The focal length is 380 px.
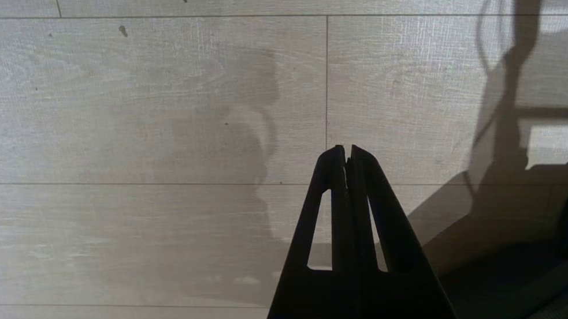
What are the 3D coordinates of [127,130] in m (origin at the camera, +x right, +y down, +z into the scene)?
(-0.185, -0.035, 0.463)

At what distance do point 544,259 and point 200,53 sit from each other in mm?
481

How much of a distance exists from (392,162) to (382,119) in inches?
2.16

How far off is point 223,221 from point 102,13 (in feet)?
0.896

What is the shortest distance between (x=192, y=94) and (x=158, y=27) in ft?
0.254

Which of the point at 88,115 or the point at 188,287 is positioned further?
the point at 188,287

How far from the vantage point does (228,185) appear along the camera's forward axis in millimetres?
476

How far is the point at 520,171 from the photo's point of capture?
1.424 feet

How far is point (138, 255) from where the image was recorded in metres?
0.528

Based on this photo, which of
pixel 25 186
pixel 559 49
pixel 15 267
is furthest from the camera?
pixel 15 267

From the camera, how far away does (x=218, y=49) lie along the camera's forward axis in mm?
420

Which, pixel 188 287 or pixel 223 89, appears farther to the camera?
pixel 188 287

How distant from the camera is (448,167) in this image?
1.445 feet

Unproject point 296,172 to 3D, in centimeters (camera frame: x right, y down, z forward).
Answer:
(1.7, 1.6, 46.1)

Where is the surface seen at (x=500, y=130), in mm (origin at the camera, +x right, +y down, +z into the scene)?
(253, -35, 419)

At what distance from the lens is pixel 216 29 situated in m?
0.412

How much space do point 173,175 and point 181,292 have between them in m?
0.185

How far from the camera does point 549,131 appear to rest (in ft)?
1.355

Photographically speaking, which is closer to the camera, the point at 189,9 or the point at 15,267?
the point at 189,9

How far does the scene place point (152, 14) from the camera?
1.358 ft

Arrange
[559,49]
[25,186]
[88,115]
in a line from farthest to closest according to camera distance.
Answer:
1. [25,186]
2. [88,115]
3. [559,49]

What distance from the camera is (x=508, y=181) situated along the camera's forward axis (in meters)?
0.440

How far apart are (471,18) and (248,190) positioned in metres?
0.319
